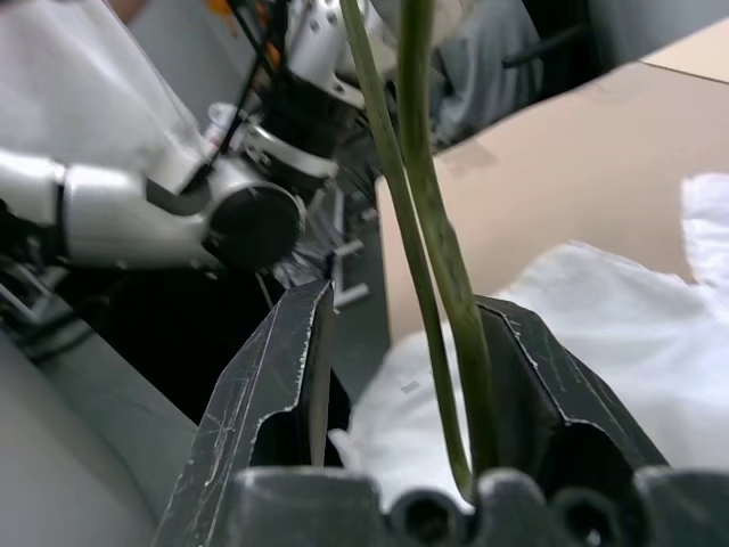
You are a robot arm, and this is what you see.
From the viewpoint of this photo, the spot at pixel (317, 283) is 88 millimeters away.
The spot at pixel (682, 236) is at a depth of 298 millimeters.
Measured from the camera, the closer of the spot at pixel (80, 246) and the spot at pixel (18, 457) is the spot at pixel (18, 457).
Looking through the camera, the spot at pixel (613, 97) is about 517 millimeters away.
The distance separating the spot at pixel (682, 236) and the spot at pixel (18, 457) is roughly 392 millimeters.
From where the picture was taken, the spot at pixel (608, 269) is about 306 millimeters away.
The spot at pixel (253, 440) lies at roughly 55 millimeters from the camera.
